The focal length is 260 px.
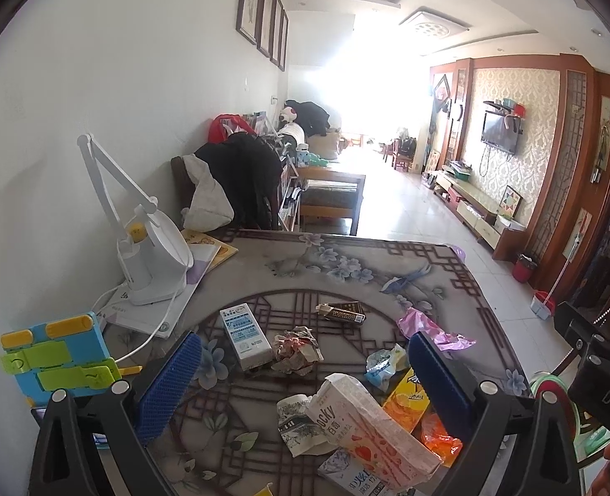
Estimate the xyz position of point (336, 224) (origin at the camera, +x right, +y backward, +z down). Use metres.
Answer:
(0.289, -2.352, -0.222)

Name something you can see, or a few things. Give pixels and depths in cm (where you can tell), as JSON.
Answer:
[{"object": "patterned table", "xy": [347, 266], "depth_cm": 60.7}, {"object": "pink wrapper", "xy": [430, 330]}, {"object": "white desk lamp", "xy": [148, 249], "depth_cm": 45.8}, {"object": "white carton", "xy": [246, 336], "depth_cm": 37.1}, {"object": "dark box", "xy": [344, 311], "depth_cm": 43.9}, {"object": "pink Pocky box", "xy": [371, 431], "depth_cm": 19.7}]

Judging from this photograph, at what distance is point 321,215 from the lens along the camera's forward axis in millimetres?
2200

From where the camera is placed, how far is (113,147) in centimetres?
41.7

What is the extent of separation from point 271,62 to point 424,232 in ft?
7.38

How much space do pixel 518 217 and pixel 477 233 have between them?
21.76 inches

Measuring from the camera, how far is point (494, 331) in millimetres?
427

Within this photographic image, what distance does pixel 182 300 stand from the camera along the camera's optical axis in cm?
46.4

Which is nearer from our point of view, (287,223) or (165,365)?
(165,365)

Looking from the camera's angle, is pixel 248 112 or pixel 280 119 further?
pixel 280 119

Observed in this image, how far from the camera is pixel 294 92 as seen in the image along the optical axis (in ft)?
10.23

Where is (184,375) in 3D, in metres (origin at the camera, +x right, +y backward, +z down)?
(-0.048, -0.084, 0.049)

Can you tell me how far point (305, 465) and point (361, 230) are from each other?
2.21 meters

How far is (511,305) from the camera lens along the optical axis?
1.53m

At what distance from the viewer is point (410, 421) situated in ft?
0.84

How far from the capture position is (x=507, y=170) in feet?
7.34

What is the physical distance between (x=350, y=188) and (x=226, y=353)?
1932 mm

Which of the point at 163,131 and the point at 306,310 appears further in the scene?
the point at 163,131
